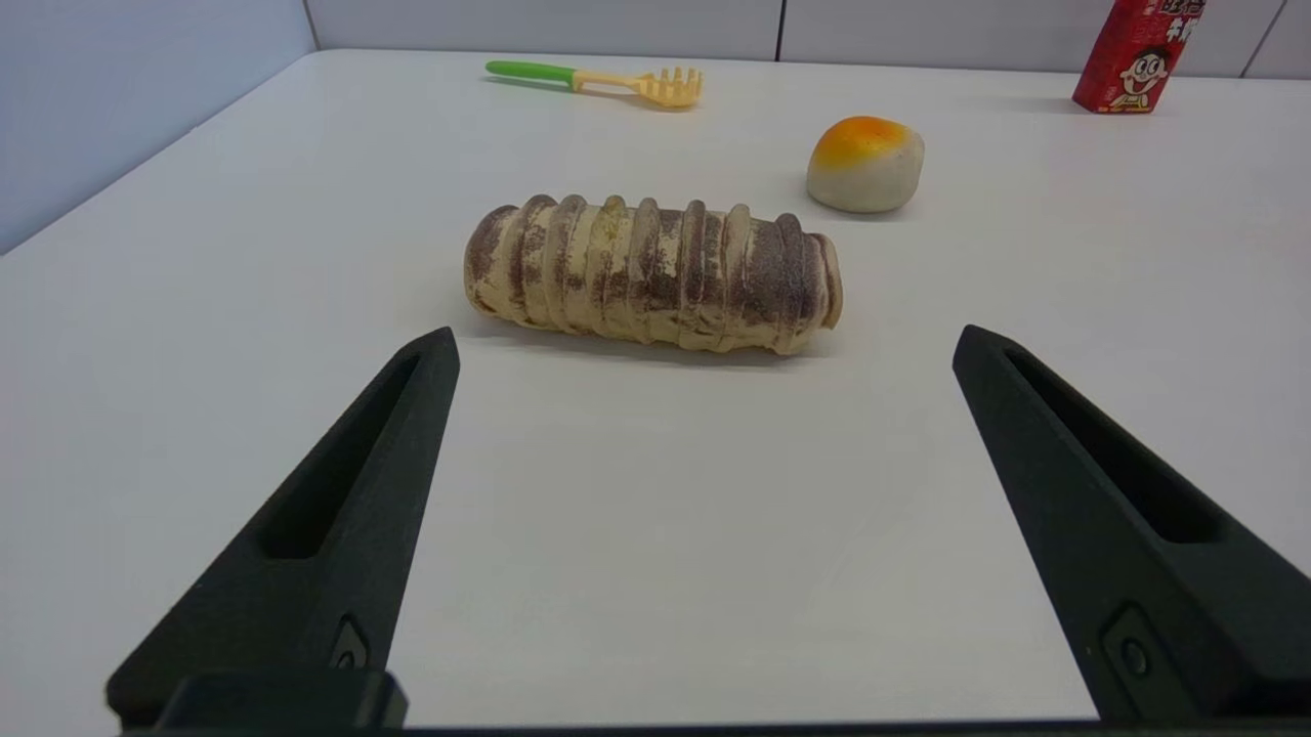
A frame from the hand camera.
Can you estimate how long the striped bread roll is?
A: 0.16 meters
B: 0.08 meters
A
For a 0.1 meters opening, is the striped bread roll narrow enough?
A: Yes
B: No
A
